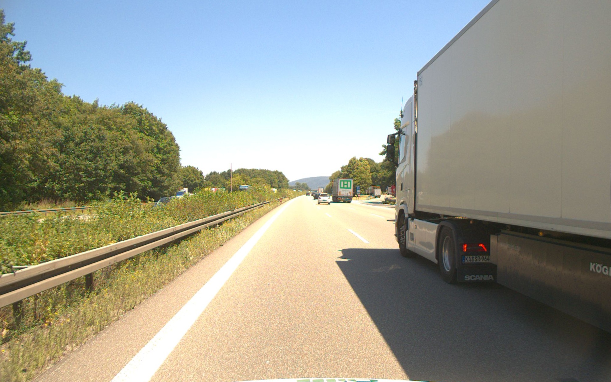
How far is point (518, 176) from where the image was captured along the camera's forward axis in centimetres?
619

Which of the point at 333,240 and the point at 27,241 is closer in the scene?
the point at 27,241

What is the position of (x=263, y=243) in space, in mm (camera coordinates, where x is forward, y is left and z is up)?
(15521, 1421, -1599)

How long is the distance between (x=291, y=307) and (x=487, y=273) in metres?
2.83

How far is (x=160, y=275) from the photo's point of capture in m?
8.94

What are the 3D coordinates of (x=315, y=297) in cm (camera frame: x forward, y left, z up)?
(757, -7, -154)

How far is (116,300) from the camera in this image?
7.01 metres

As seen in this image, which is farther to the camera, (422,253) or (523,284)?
(422,253)

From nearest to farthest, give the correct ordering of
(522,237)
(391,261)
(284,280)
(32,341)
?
(32,341) < (522,237) < (284,280) < (391,261)

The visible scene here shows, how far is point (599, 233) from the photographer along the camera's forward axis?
4.61 meters

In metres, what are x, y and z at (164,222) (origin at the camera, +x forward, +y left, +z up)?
(11.74, 3.33, -0.75)

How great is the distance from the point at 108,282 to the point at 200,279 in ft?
4.97

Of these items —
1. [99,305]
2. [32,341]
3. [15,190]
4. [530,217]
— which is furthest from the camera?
[15,190]

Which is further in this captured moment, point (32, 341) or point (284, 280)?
point (284, 280)

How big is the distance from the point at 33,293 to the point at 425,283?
6047 millimetres

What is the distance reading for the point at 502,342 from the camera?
210 inches

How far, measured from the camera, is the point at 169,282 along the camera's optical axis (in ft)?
28.5

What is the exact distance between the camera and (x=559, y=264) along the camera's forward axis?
5.29 metres

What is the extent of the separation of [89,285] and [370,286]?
440 centimetres

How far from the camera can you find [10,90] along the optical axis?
1726 inches

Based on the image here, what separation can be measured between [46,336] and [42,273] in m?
0.69

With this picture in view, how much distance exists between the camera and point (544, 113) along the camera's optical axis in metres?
5.51

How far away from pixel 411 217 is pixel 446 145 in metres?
3.38
